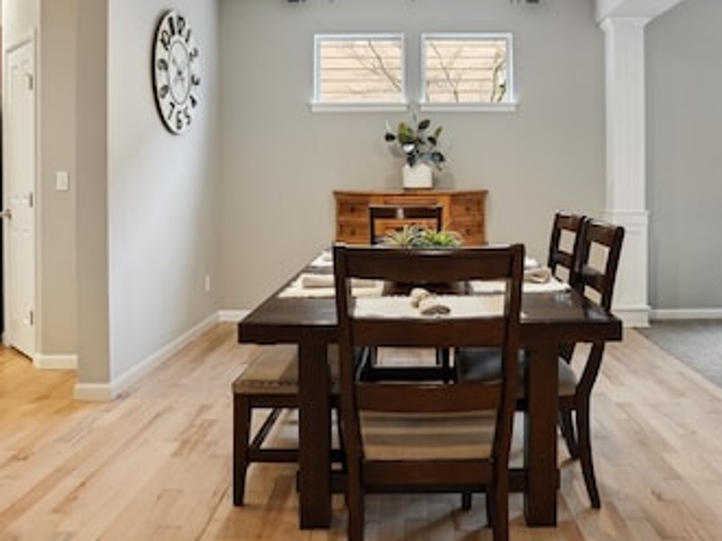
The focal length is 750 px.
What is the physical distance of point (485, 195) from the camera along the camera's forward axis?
576 cm

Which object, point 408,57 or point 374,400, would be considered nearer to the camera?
point 374,400

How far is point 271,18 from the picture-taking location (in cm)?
596

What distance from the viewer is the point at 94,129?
3.90m

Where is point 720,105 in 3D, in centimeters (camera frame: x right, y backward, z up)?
(288, -575, 132)

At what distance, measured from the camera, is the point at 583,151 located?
5.89 m

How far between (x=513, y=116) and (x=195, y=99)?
245 centimetres

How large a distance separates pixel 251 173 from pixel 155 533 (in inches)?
158

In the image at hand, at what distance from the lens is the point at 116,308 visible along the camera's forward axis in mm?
4032

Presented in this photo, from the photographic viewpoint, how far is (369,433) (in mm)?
1942

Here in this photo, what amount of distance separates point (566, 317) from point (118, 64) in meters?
2.90

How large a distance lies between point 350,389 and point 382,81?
4.60 metres

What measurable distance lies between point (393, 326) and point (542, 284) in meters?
1.07

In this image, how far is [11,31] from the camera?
4768 mm

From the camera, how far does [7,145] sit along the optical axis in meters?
4.91

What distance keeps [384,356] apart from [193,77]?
2376 millimetres

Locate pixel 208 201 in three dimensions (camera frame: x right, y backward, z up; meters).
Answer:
(-1.15, -5.80, 0.53)

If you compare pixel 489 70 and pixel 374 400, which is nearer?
pixel 374 400

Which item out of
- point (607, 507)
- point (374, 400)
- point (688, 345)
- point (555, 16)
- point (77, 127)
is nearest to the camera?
point (374, 400)

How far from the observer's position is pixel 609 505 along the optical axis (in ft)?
8.18

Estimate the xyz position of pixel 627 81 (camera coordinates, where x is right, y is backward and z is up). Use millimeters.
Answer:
(2038, -5547, 1444)

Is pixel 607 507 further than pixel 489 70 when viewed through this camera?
No

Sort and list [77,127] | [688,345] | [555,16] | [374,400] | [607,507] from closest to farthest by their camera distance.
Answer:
[374,400] < [607,507] < [77,127] < [688,345] < [555,16]
